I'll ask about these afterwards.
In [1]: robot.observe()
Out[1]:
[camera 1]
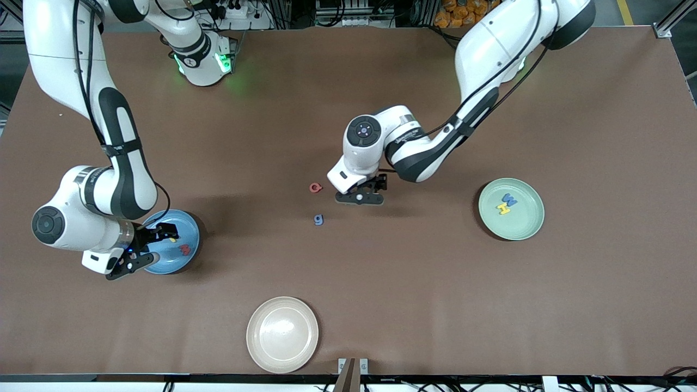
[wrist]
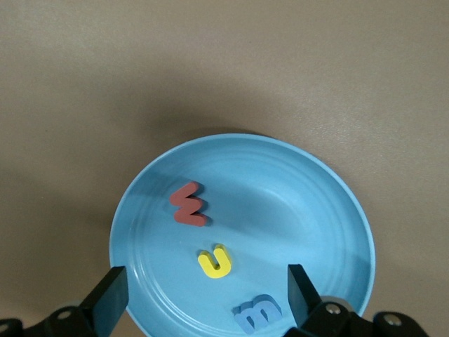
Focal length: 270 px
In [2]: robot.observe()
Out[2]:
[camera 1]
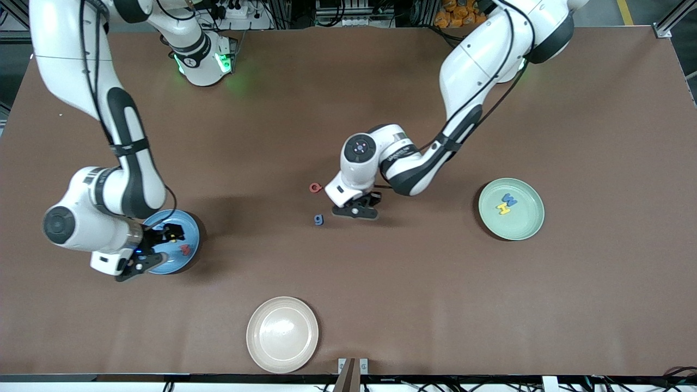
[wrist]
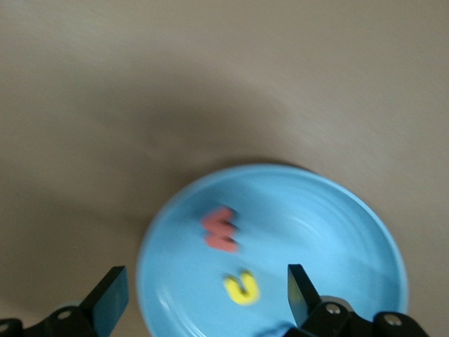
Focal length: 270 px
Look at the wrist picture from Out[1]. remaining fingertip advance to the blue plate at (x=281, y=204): 1.9 inches
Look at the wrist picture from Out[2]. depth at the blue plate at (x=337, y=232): 8.2 inches
